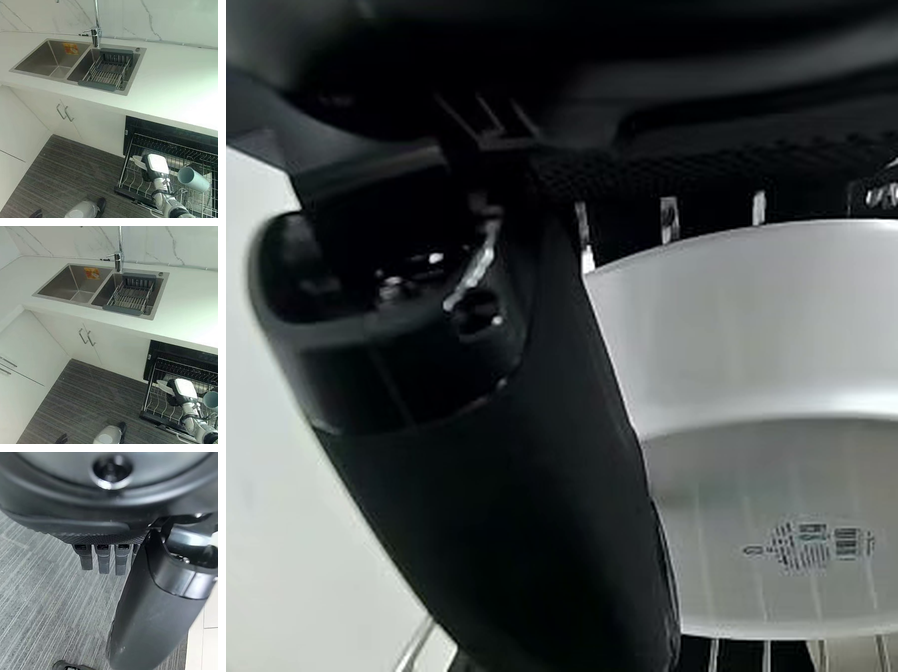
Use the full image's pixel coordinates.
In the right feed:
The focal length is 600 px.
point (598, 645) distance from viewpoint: 7.8 cm.
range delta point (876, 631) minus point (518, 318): 13.3 cm.
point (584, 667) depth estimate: 8.0 cm.
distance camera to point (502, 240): 6.1 cm.
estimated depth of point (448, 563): 7.2 cm.
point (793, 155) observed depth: 6.7 cm.
